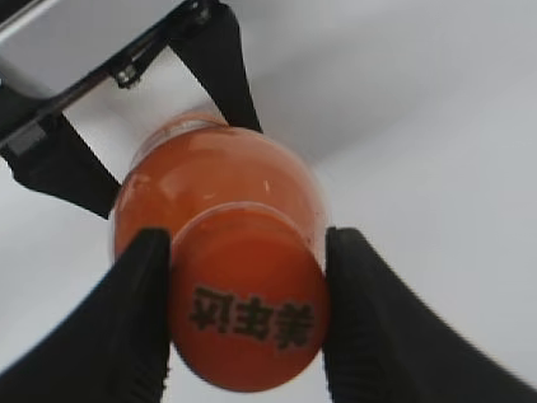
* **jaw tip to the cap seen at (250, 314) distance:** 2 centimeters
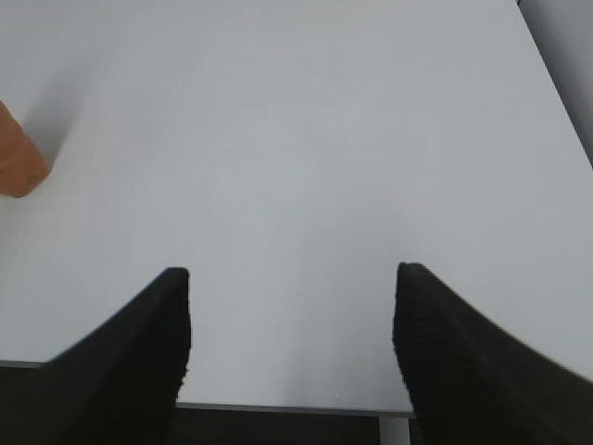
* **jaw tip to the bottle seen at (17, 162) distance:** 41 centimeters
